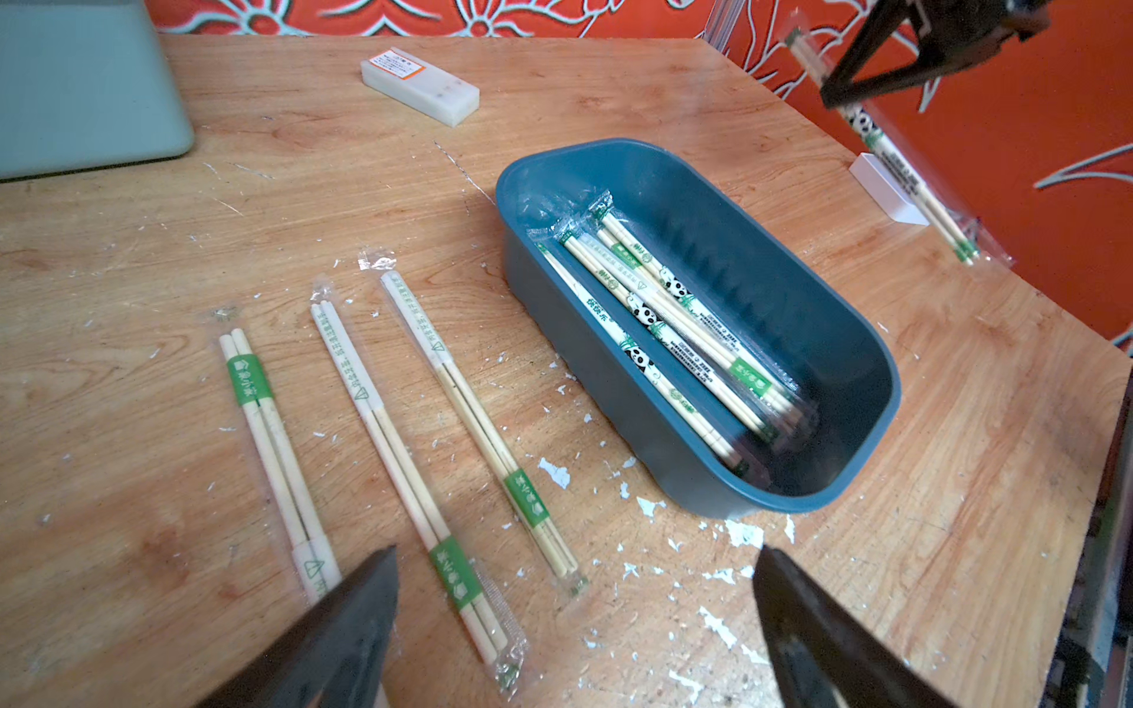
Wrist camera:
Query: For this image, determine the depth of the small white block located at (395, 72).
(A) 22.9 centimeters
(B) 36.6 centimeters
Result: (B)
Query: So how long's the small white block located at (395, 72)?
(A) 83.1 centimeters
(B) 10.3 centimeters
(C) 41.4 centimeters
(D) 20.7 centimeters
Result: (B)
